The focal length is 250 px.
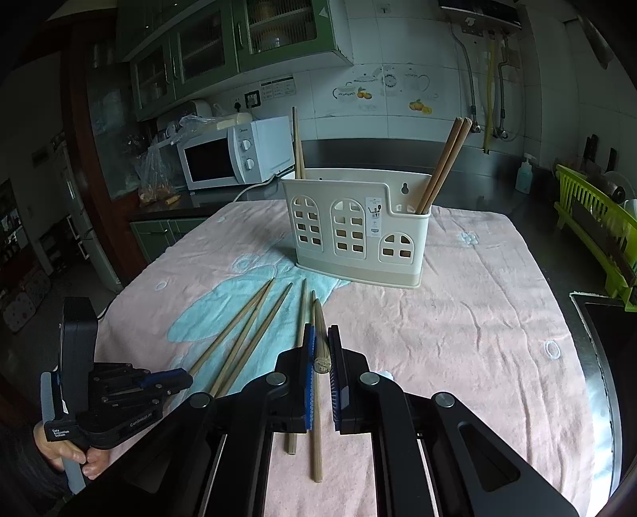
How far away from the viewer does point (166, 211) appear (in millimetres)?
881

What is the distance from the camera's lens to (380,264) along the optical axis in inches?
12.40

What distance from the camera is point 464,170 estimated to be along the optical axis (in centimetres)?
87.5

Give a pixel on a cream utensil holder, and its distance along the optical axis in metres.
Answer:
(358, 231), 0.299 metres

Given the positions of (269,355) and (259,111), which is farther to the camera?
(259,111)

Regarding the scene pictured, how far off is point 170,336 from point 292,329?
0.178 m

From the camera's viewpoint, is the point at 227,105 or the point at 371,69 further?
the point at 227,105

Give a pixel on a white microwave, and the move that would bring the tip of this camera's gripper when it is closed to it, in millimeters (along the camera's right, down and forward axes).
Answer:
(235,155), offset (-305, -461, 671)

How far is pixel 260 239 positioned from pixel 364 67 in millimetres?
904

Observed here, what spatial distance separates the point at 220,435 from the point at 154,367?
0.269 m

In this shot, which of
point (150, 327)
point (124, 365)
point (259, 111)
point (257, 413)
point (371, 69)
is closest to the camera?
point (257, 413)

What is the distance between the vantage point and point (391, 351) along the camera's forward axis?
0.243 m

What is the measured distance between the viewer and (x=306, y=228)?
0.338 meters

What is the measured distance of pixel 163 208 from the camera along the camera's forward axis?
0.893 m

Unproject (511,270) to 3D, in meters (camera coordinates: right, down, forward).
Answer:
(0.322, -0.001, 0.315)

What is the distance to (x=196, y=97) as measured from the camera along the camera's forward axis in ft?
2.833

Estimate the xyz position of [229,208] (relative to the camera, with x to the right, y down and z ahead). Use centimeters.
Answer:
(-25.8, -18.4, 67.4)

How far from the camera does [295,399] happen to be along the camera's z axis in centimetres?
7.4

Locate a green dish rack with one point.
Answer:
[589, 243]

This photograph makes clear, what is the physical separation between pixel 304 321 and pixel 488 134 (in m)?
1.078
